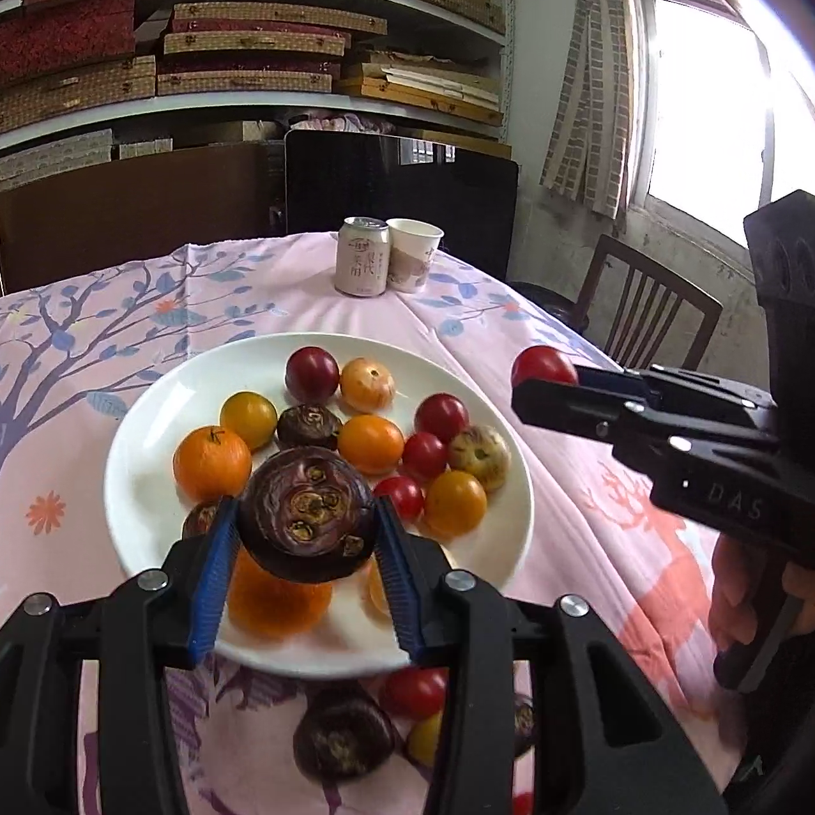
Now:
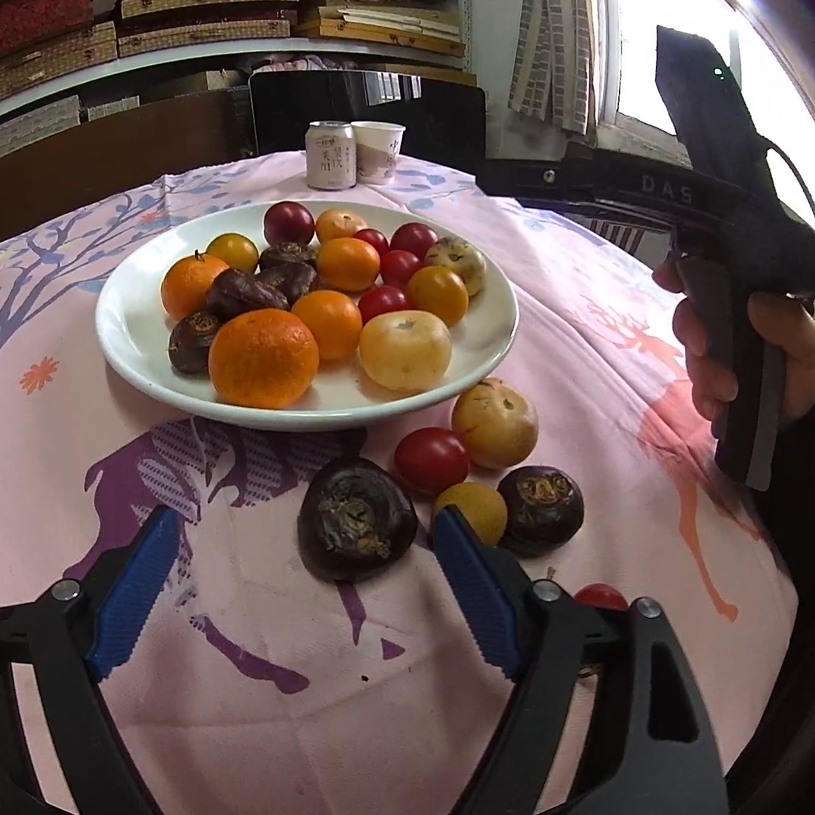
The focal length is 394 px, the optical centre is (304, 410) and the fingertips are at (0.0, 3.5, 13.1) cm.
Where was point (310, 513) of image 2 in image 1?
[305, 738]
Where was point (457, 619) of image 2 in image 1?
[416, 809]
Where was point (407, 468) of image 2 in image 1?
[394, 699]
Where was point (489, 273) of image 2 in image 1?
[512, 462]
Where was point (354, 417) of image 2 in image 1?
[348, 672]
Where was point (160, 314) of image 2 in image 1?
[172, 483]
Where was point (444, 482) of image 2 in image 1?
[425, 713]
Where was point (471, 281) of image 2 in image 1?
[492, 481]
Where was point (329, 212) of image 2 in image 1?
[356, 363]
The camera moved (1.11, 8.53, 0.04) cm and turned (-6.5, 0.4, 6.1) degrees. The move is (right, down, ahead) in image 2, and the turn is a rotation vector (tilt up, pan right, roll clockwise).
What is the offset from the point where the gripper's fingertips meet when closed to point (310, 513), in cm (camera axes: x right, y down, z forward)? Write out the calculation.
In image 1: (305, 738)
Lens distortion: too large to triangulate
Depth ≈ 13.6 cm
Right of the camera = (x − centre x) × depth / focal length = (310 − 304) × 13.6 / 394 = 0.2 cm
Down from the camera = (y − centre y) × depth / focal length = (513 − 410) × 13.6 / 394 = 3.6 cm
From the fingertips = (right, down, depth) − fingertips = (0.2, 3.6, 13.6) − (0.0, 3.5, 13.1) = (0.2, 0.1, 0.5) cm
Is that point where the fingertips would close? yes
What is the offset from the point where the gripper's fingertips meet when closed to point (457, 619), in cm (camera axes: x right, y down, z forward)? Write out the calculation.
In image 1: (416, 809)
Lens distortion: too large to triangulate
Depth ≈ 12.0 cm
Right of the camera ≈ 5.5 cm
Down from the camera ≈ 7.6 cm
From the fingertips = (right, down, depth) − fingertips = (5.5, 7.6, 12.0) − (0.0, 3.5, 13.1) = (5.5, 4.1, -1.1) cm
Is that point where the fingertips would close? no
